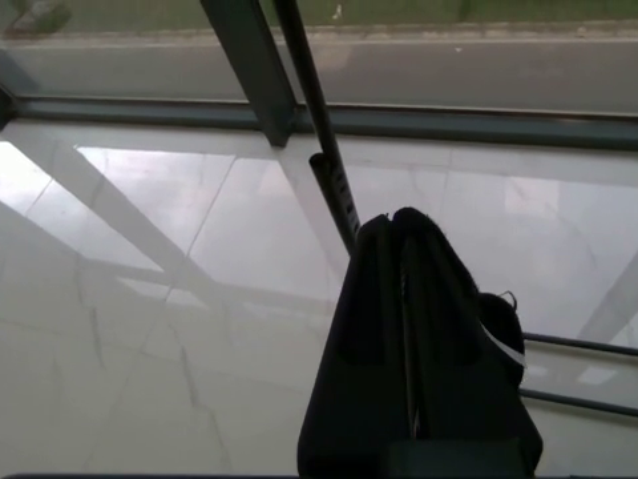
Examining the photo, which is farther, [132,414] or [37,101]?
[37,101]

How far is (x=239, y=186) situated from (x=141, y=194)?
15.70 inches

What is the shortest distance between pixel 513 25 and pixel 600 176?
529mm

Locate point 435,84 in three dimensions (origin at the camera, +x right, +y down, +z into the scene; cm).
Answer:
(38.1, -50.8, 140.9)

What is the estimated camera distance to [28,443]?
4.266 feet

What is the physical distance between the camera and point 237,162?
167.1 cm

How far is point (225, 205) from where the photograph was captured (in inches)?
62.36

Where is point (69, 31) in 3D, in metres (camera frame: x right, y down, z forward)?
(-0.905, -0.759, 1.663)

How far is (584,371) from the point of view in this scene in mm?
1038

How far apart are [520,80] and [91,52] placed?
5.129ft

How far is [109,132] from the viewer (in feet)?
6.369

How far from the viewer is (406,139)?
153.6 cm

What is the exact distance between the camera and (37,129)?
6.834ft

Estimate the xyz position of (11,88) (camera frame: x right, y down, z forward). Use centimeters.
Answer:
(-140.1, -69.0, 210.7)

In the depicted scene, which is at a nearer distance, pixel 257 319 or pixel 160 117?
pixel 257 319

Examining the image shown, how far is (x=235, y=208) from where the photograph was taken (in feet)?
5.135

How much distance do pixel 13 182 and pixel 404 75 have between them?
65.85 inches

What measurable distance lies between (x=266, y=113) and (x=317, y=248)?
514 mm

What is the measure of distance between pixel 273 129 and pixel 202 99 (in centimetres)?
39.3

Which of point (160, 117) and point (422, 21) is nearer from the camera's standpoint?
point (422, 21)

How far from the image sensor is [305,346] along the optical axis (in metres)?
1.256
